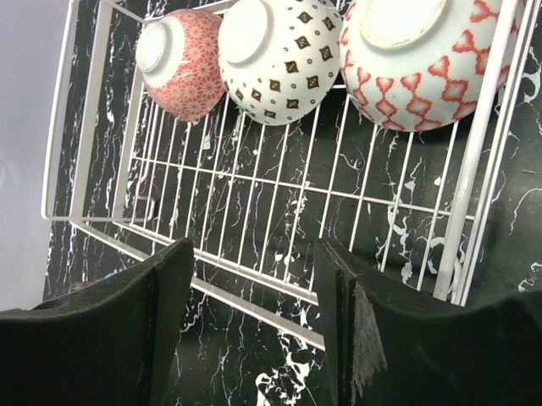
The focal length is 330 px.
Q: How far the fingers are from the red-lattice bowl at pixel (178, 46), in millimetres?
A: About 243 mm.
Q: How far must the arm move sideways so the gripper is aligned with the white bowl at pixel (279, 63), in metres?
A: 0.017 m right.
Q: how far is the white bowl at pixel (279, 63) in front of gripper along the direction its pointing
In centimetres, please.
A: About 15.5 cm.
